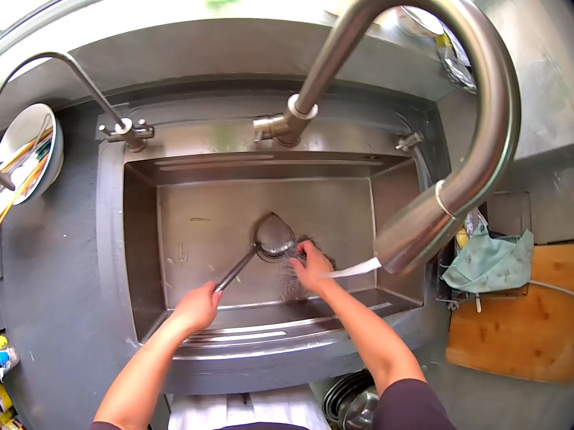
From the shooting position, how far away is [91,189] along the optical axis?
350 millimetres

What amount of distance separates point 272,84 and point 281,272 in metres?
0.46

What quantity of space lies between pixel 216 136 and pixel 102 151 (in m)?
0.23

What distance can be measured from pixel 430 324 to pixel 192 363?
0.56 metres

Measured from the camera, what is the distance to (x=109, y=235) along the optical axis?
354 mm

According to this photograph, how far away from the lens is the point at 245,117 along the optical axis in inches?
17.37

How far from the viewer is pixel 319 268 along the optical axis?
517mm

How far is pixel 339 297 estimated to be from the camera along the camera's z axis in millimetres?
452

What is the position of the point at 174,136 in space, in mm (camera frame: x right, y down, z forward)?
(-223, -160, 436)

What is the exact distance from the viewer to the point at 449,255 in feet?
1.46

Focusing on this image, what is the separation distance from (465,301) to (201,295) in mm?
614

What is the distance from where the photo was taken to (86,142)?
354 millimetres

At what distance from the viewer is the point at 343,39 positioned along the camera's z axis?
0.18m

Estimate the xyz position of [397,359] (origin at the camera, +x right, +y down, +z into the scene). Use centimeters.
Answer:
(17.3, 21.5, 29.4)

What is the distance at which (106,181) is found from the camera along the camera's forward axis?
14.13 inches

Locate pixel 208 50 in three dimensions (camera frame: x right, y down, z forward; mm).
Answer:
(-120, -273, 319)

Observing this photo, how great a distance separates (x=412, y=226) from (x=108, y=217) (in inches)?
17.89
